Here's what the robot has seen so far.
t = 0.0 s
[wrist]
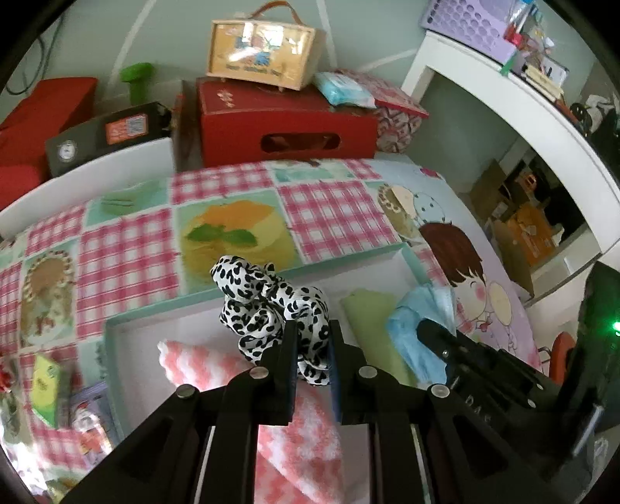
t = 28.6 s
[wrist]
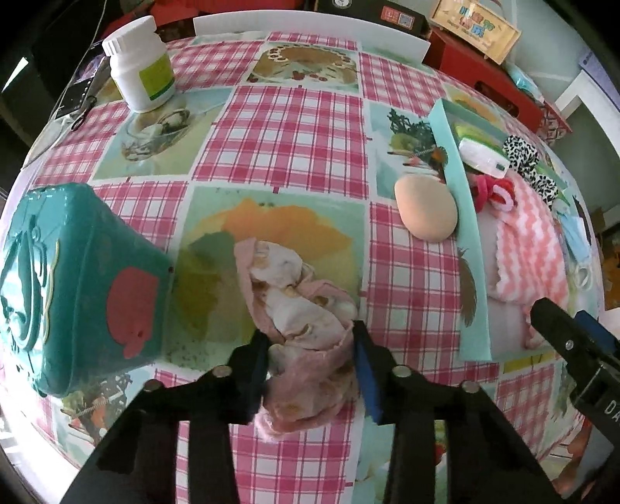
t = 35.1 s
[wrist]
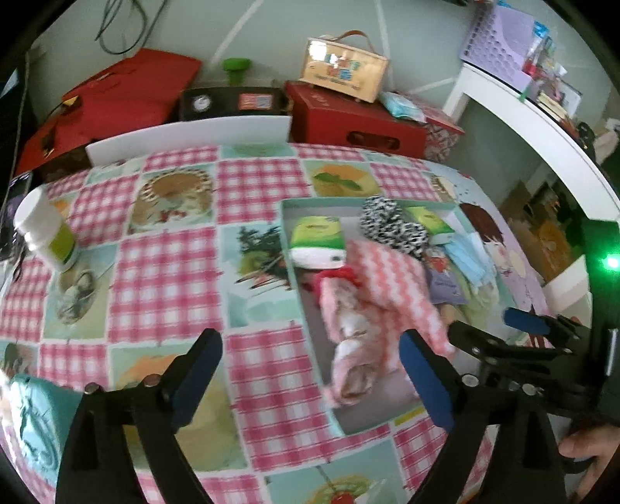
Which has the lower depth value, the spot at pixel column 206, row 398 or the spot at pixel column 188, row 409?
the spot at pixel column 188, row 409
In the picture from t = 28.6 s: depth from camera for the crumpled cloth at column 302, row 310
10.1 cm
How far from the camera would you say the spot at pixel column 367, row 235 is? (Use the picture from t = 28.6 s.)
14.4 cm
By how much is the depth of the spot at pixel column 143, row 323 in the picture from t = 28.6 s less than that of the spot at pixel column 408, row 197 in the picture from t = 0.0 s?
23.0 cm
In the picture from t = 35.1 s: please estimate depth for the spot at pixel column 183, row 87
30.5 cm
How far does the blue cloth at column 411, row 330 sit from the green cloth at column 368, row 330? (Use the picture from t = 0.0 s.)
4.5 cm
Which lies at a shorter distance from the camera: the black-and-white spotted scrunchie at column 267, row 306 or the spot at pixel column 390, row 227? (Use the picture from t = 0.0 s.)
the black-and-white spotted scrunchie at column 267, row 306
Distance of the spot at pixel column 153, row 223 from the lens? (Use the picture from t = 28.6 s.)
13.3 cm
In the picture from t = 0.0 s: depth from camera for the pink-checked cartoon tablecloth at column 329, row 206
27.6 cm
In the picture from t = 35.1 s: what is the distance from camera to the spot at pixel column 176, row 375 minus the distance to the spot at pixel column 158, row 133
-23.4 cm
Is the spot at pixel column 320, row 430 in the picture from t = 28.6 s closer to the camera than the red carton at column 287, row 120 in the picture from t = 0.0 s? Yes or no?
yes
